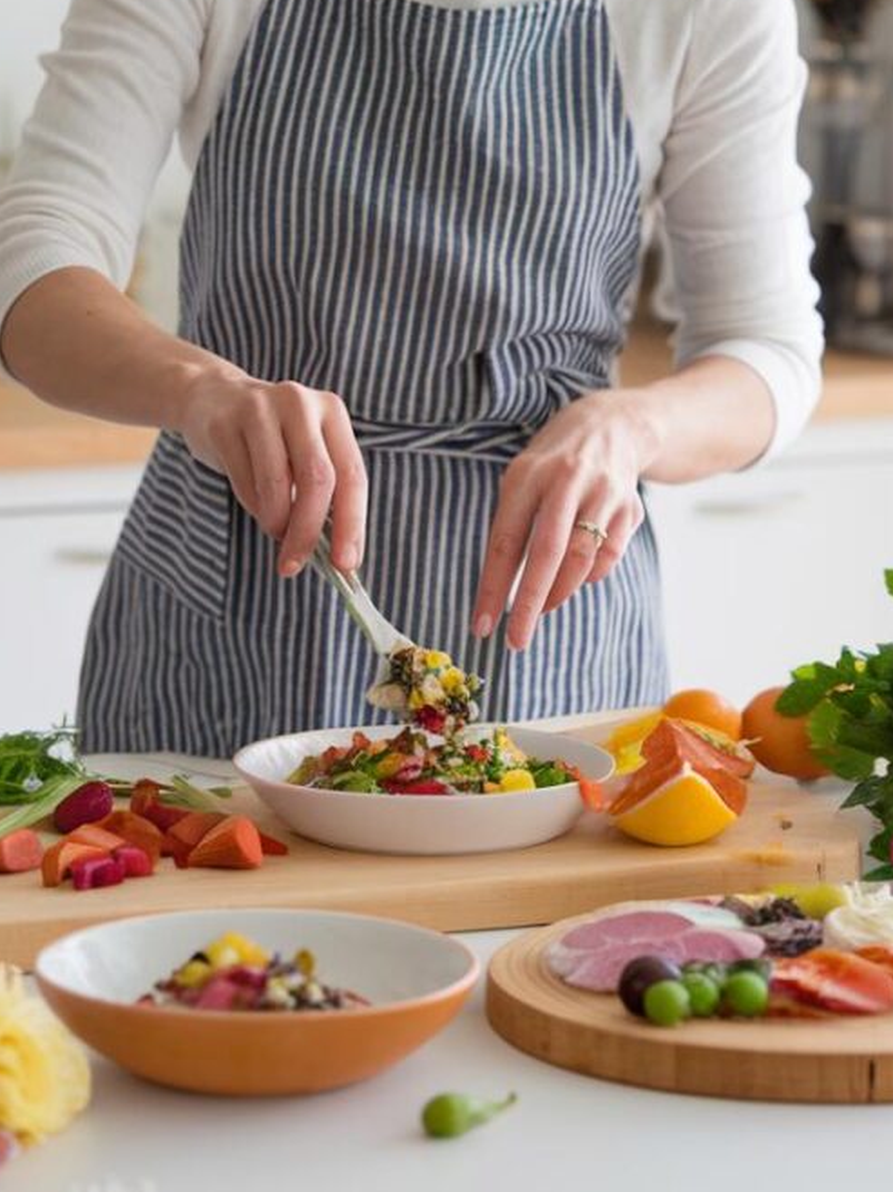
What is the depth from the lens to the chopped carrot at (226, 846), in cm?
130.5
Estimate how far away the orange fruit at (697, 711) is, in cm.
157.7
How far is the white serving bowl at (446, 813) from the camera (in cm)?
134.0
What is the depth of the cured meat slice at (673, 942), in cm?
115.6
